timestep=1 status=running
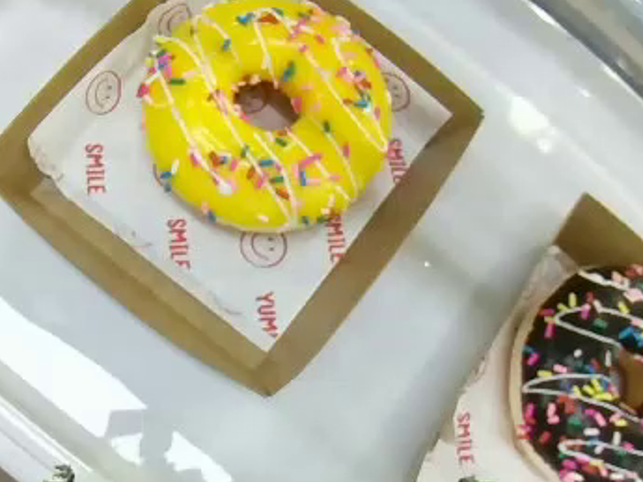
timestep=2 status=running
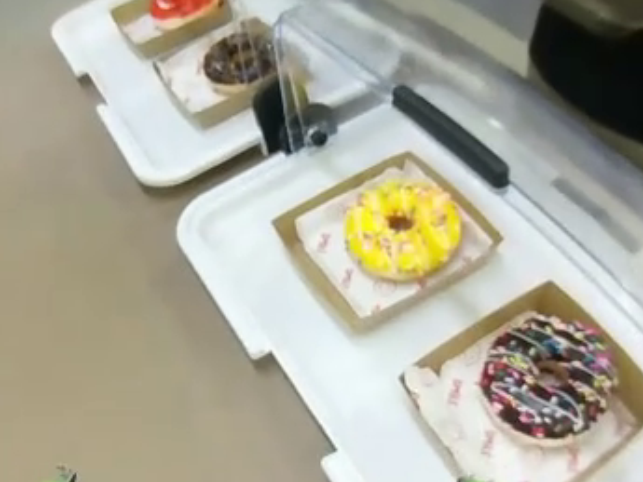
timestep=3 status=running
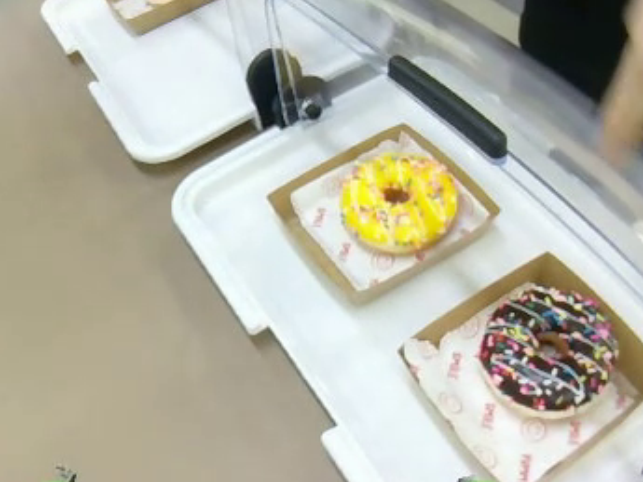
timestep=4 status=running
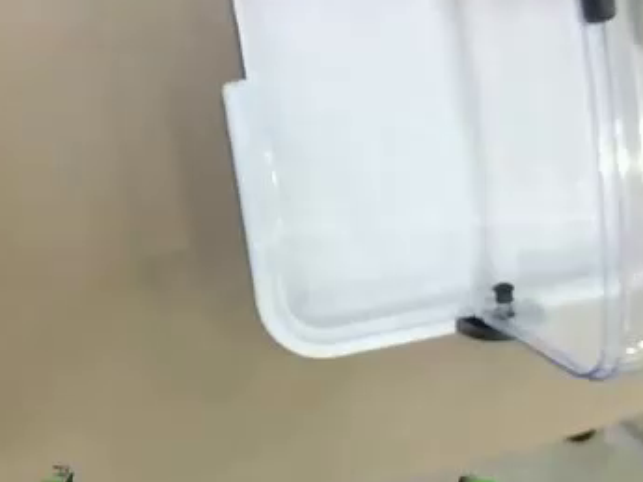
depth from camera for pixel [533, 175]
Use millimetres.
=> 460 mm or so.
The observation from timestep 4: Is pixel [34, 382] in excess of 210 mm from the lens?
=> yes
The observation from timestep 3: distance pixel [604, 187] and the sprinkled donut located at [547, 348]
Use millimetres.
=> Best guess: 136 mm.
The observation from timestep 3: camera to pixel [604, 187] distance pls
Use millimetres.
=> Around 341 mm.
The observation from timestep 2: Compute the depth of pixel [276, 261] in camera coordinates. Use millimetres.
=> Pixel [276, 261] sits about 571 mm away.
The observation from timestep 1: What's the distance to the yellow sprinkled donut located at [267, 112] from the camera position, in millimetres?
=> 254 mm.
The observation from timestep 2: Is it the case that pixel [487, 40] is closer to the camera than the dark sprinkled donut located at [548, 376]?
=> no
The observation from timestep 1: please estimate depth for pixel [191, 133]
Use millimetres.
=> That's 229 mm.
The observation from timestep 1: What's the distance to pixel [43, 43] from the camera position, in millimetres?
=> Roughly 253 mm from the viewpoint.
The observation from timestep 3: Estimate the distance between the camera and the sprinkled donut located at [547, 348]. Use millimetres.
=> 433 mm.
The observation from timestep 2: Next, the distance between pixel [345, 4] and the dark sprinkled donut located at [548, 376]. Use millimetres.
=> Roughly 313 mm in a straight line.
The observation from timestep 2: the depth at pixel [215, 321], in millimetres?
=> Roughly 545 mm.
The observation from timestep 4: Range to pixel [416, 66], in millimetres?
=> 431 mm.
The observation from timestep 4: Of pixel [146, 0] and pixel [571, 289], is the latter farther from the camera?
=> yes
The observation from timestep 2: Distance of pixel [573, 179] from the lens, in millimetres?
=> I'd estimate 359 mm.
